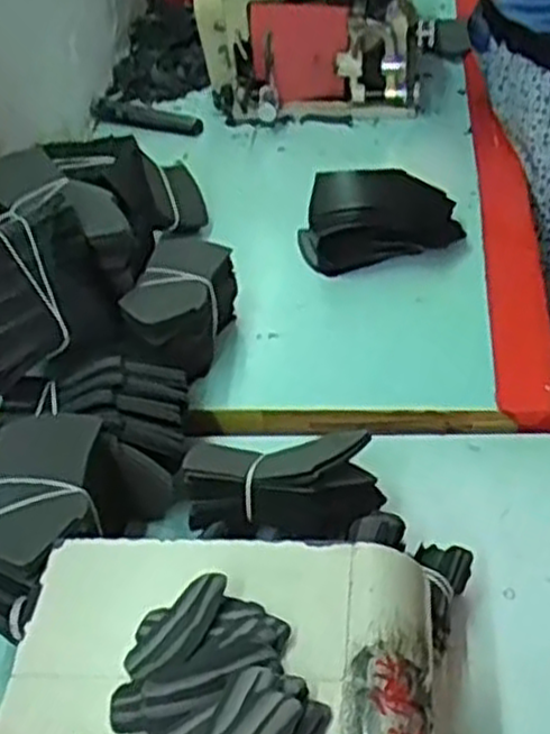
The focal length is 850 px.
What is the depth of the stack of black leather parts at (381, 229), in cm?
87.5
